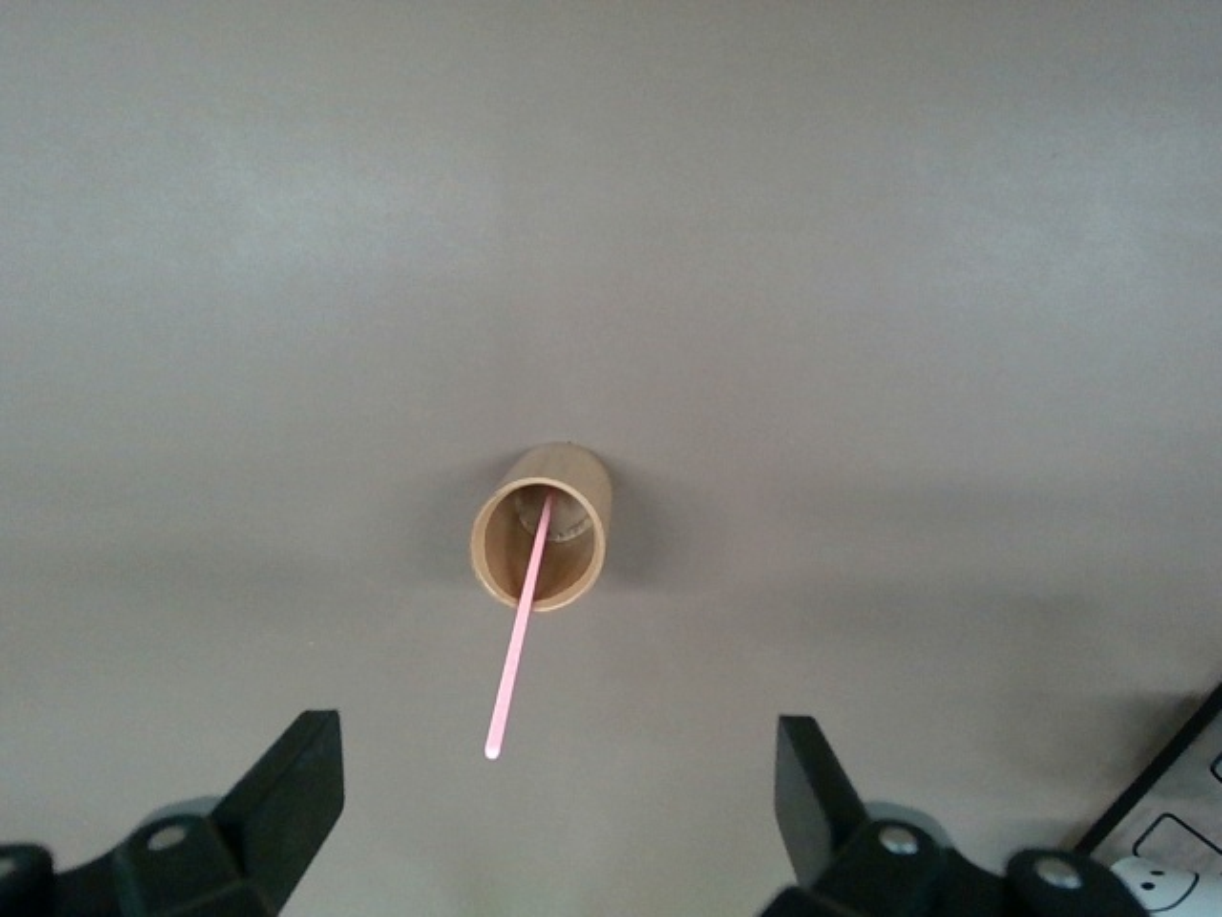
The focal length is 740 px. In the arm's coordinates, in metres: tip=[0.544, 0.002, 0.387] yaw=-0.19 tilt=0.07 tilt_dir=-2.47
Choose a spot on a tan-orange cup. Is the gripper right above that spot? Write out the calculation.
Tan-orange cup: at (575, 472)
Going straight down, the gripper lands at: (618, 454)
Offset right in the picture ≈ -0.025 m
Offset up in the picture ≈ 0.002 m
Picture right, in the arm's axes = (cos(yaw), sin(yaw)) = (cos(-0.19), sin(-0.19)) = (0.982, -0.189)
Picture up, in the arm's axes = (-sin(yaw), cos(yaw)) = (0.189, 0.982)
Move = offset right × picture right + offset up × picture up = -0.025 × (0.982, -0.189) + 0.002 × (0.189, 0.982) = (-0.024, 0.007) m
New position = tip + move = (0.544, 0.002) + (-0.024, 0.007) = (0.520, 0.009) m
Length of the move = √((-0.024)² + 0.007²) = 0.025 m
Lined up (within 0.02 m)? 0.025 ≥ 0.02, so no
